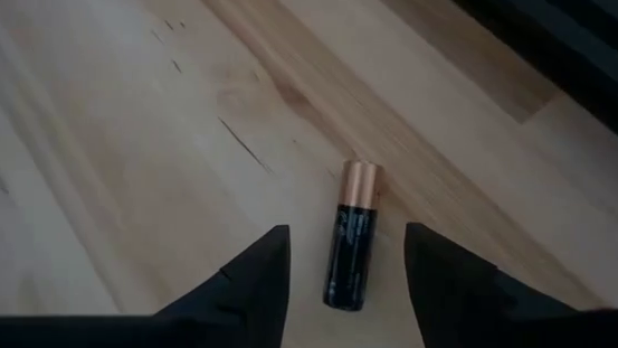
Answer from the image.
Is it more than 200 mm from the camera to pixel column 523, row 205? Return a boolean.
false
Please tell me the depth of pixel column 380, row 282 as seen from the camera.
125 mm
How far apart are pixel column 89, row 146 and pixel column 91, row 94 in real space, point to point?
26 mm
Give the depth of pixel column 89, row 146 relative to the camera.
172 mm
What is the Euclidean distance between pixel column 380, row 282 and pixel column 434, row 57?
81 mm
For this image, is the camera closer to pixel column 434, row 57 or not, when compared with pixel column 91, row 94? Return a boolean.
true
